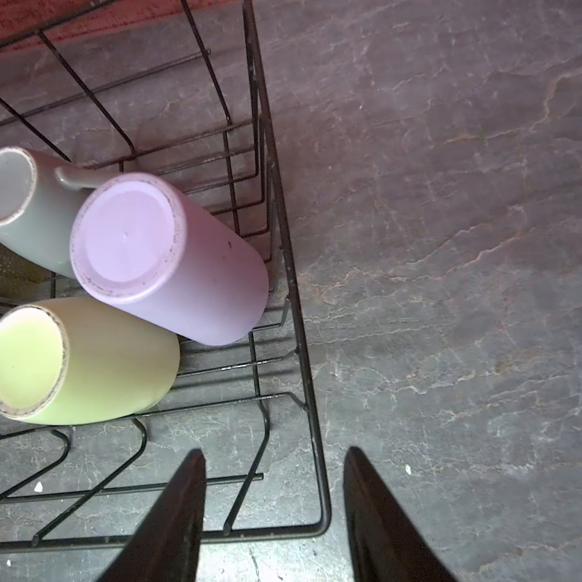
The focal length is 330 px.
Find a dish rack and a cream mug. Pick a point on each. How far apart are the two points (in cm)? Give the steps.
Dish rack: at (238, 405), depth ~ 28.1 cm
Cream mug: at (28, 190), depth ~ 20.4 cm
Offset across the image ~ 19.6 cm
Depth offset = 28.1 - 20.4 = 7.7 cm
Total distance = sqrt(offset across the image**2 + depth offset**2) = sqrt(19.6**2 + 7.7**2) = 21.1 cm
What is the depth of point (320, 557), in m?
0.246
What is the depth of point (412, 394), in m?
0.254
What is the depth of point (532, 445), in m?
0.231
